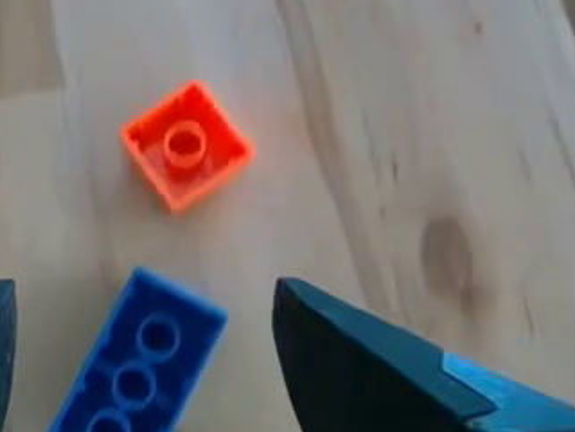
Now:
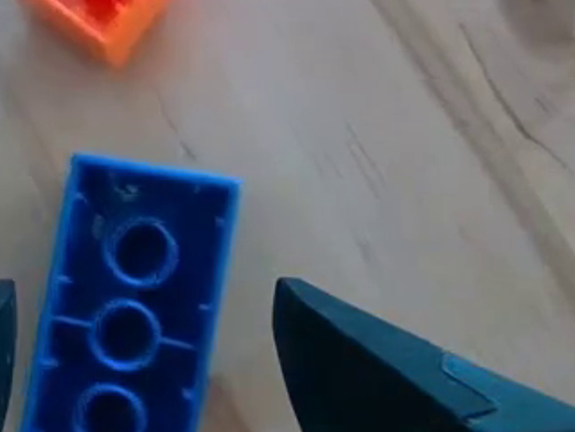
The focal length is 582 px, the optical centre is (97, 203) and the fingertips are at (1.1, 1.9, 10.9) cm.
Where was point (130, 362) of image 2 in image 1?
[131, 402]
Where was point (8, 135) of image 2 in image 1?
[93, 238]
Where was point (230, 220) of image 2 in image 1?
[215, 337]
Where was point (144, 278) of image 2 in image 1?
[155, 353]
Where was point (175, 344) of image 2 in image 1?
[161, 399]
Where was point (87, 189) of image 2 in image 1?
[137, 293]
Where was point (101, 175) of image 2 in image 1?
[149, 288]
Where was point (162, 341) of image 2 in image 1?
[154, 395]
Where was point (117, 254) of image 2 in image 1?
[143, 334]
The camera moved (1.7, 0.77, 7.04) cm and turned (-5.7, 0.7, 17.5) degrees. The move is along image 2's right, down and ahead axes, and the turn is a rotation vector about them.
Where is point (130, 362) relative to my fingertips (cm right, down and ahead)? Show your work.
Match in image 1: (131, 402)
Lens distortion: small
Without the rotation = (131, 402) rotated by (5.7, -0.7, -17.5) degrees = (171, 322)
Parallax in x = 171 - 130 = 41 px
Pixels from centre = 171 - 97 = 74 px
Depth = (focal length × move right - pixels from centre × move ahead) / parallax = (582 × 1.7 - 74 × 7.04) / 41 = (989.4 - 520.96) / 41 = 468.44 / 41 = 11.4 cm
Right of the camera = (x - centre x) × depth / focal length = (130 - 97) × 11.4 / 582 = 0.6 cm
Down from the camera = (y - centre y) × depth / focal length = (362 - 203) × 11.4 / 582 = 3.1 cm
From the fingertips = (right, down, depth) - fingertips = (0.6, 3.1, 11.4) - (1.1, 1.9, 10.9) = (-0.5, 1.2, 0.5) cm
Between the fingers? maybe
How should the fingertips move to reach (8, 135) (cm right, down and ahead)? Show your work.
Match in image 1: (93, 238)
Lens distortion: small
Without the rotation = (93, 238) rotated by (5.7, -0.7, -17.5) degrees = (88, 182)
Parallax in x = 88 - 8 = 80 px
Pixels from centre = 88 - 97 = -9 px
Depth = (focal length × move right - pixels from centre × move ahead) / parallax = (582 × 1.7 - (-9) × 7.04) / 80 = (989.4 - (-63.36)) / 80 = 1052.76 / 80 = 13.2 cm
Right of the camera = (x - centre x) × depth / focal length = (8 - 97) × 13.2 / 582 = -2.0 cm
Down from the camera = (y - centre y) × depth / focal length = (135 - 203) × 13.2 / 582 = -1.5 cm
From the fingertips = (right, down, depth) - fingertips = (-2.0, -1.5, 13.2) - (1.1, 1.9, 10.9) = (-3.1, -3.4, 2.3) cm
Between the fingers? no
